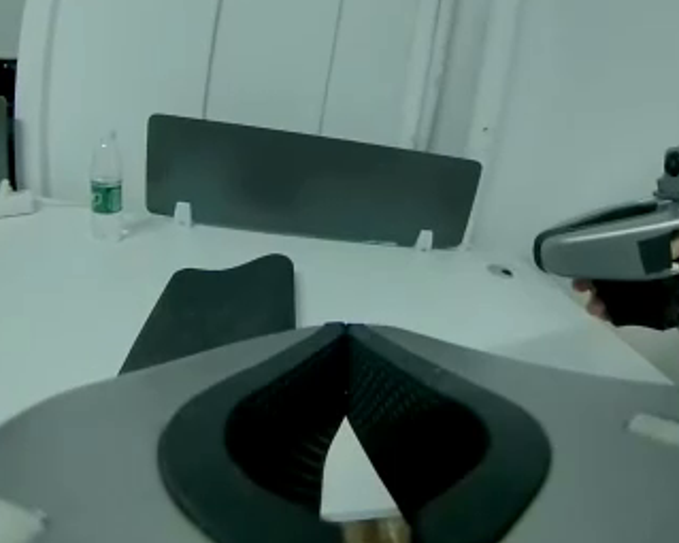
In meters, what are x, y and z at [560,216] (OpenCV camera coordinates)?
(0.586, -0.117, 0.748)

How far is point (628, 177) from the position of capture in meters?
0.55

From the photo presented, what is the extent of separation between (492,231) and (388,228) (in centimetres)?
37.3

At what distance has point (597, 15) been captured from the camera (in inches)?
20.05

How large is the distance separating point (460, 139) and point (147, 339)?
85.0cm

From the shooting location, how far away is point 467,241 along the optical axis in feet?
2.84

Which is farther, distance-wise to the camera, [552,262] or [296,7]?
[296,7]

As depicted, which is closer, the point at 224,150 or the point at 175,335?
the point at 175,335

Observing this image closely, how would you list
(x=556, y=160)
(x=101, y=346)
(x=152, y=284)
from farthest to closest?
(x=556, y=160)
(x=152, y=284)
(x=101, y=346)

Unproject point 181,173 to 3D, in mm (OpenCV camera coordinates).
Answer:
(-353, -202, 646)

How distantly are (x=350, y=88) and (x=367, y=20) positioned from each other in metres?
0.18

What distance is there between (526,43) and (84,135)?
125.4cm

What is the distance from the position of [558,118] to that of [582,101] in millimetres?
85

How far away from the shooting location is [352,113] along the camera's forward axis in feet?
2.43

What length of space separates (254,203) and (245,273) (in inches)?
8.43

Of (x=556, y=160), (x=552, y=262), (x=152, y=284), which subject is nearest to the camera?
(x=552, y=262)

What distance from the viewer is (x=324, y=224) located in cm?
75.7

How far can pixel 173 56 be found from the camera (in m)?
0.60

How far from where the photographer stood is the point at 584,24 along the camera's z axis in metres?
0.55

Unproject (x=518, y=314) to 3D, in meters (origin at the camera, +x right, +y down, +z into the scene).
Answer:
(0.357, 0.100, 0.620)

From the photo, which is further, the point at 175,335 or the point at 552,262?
the point at 175,335

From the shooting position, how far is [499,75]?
0.66m

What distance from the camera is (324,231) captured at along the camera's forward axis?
0.77 metres
